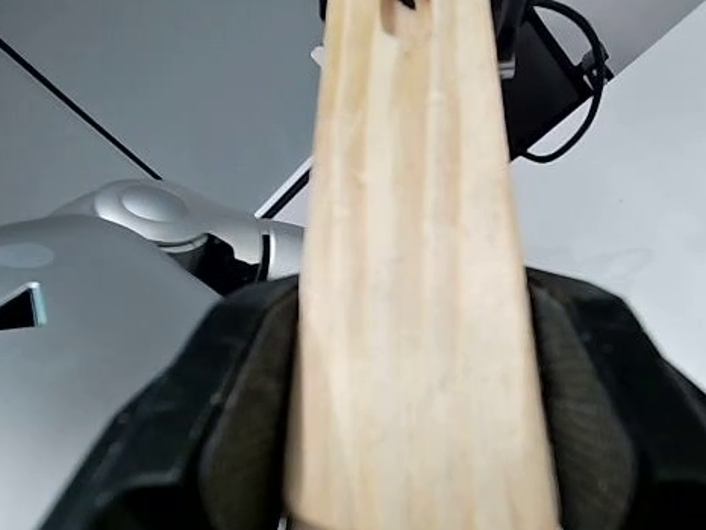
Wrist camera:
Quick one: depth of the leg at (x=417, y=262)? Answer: 0.079 meters
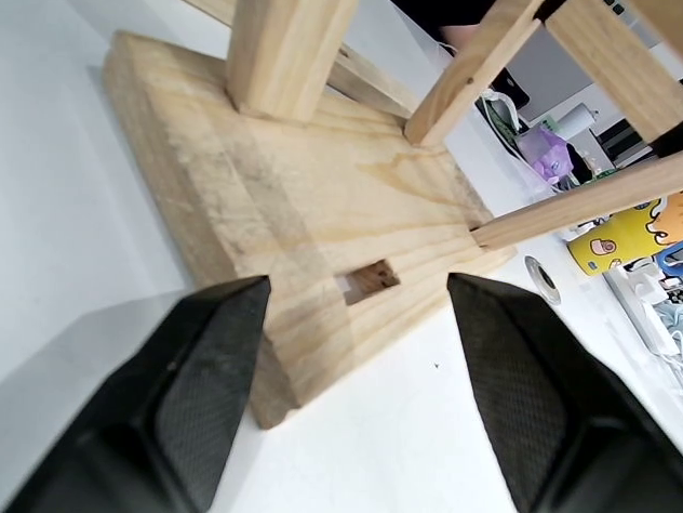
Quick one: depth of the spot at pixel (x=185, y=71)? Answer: 0.130 meters
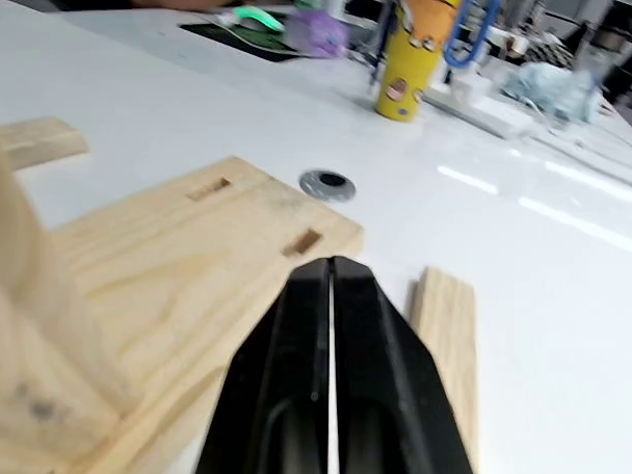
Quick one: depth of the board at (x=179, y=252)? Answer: 0.190 meters
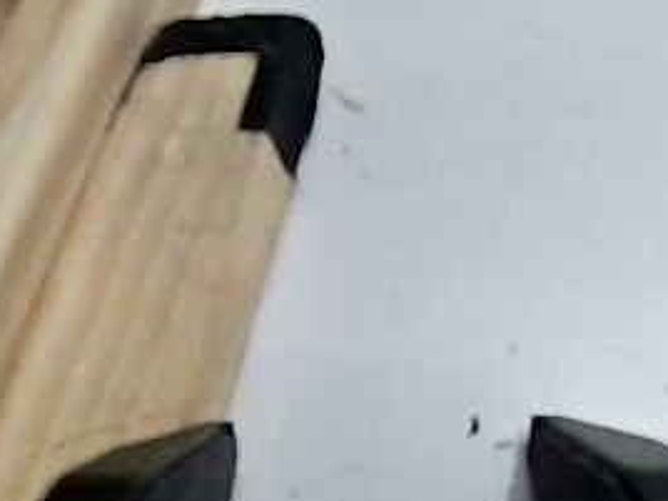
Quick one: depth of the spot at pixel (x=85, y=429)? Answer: 0.101 meters
